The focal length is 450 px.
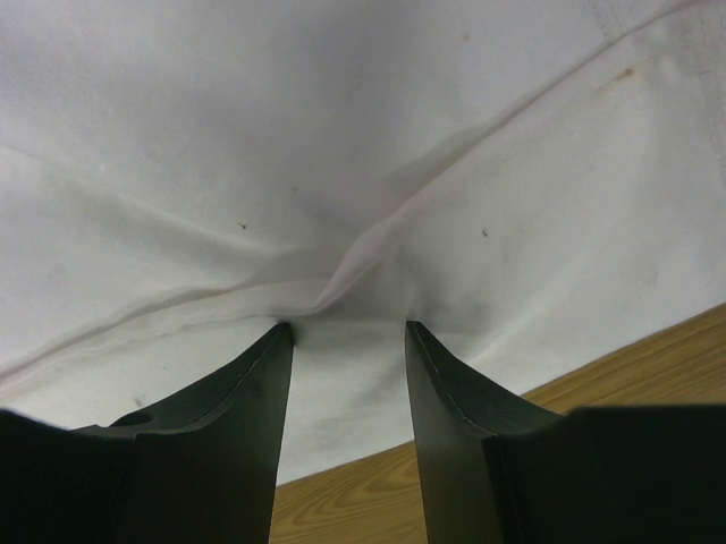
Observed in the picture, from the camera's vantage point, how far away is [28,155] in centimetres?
11.4

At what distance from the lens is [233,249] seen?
13.6 cm

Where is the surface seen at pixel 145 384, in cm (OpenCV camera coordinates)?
(-8.0, 4.0, 16.0)

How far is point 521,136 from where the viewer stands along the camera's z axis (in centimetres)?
12.3

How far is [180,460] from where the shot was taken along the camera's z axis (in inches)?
2.41

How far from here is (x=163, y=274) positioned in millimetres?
137

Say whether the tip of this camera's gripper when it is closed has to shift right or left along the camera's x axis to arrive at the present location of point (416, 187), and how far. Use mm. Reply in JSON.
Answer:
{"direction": "right", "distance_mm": 21}

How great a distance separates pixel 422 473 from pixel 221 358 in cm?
8.1

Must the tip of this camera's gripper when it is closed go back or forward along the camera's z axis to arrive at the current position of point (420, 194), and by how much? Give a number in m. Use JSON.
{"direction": "back", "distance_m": 0.019}

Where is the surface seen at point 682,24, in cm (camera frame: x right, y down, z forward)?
(7.6, -6.0, 10.6)

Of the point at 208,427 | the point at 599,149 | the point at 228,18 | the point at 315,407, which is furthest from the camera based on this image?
the point at 315,407

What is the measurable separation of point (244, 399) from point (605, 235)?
0.386 feet

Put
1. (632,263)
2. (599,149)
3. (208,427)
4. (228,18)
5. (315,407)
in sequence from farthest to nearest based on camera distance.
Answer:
(315,407) → (632,263) → (599,149) → (228,18) → (208,427)

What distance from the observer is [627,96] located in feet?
0.385

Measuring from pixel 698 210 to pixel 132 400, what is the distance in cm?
20.2

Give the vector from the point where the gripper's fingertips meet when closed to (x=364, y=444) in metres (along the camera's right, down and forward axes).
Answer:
(0.005, 0.053, 0.039)

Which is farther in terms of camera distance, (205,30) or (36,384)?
(36,384)

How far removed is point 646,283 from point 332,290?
4.15 inches

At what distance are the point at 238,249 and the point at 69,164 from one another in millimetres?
49

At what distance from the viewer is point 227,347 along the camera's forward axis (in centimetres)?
15.4

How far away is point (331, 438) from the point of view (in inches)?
7.22

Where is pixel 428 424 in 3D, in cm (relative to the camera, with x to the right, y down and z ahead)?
(1.4, 3.3, 9.9)

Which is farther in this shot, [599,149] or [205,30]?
[599,149]

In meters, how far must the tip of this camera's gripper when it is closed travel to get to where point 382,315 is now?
0.013

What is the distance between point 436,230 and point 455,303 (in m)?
0.027

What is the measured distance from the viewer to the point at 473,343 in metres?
0.159

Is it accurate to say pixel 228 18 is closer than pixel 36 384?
Yes
